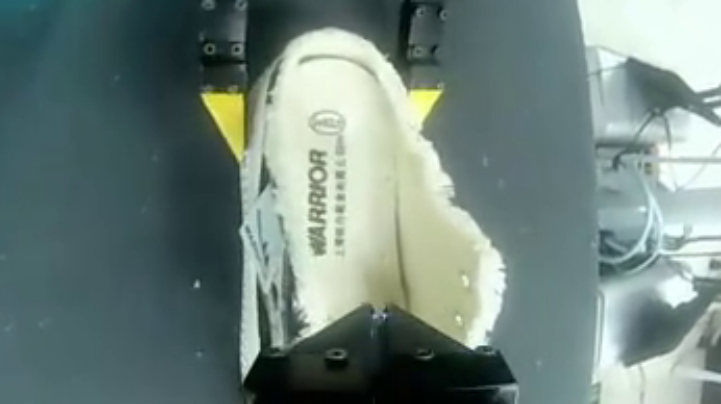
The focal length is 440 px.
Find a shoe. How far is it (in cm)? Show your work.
Position in the image: (353, 221)
Opposite edges: (242, 203), (453, 203)
Size in pixels = 453 − 242 = 211 px
True size ≈ 9.3 cm
Depth = focal length × true size ÷ size in pixels = 440 × 9.3 ÷ 211 = 19.4 cm
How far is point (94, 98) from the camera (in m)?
0.201
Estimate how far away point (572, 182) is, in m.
0.302
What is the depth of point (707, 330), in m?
1.497
